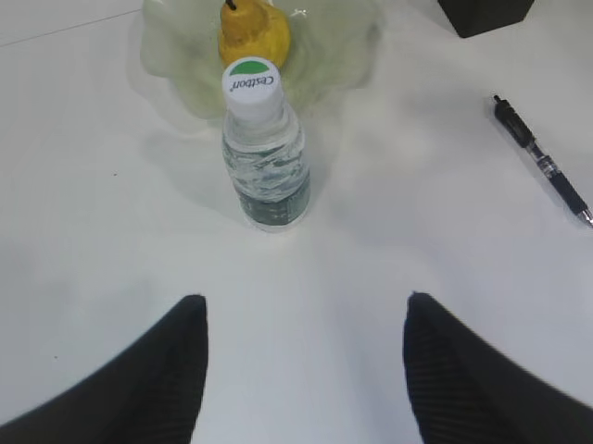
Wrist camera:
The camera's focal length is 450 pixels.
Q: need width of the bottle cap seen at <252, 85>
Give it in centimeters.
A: 3.0 centimeters wide.
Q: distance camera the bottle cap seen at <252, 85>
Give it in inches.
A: Roughly 9.4 inches from the viewpoint.
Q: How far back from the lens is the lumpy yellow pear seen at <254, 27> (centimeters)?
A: That's 39.3 centimeters.
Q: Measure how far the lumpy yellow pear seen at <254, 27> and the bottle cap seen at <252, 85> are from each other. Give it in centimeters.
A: Straight line: 17.9 centimeters.
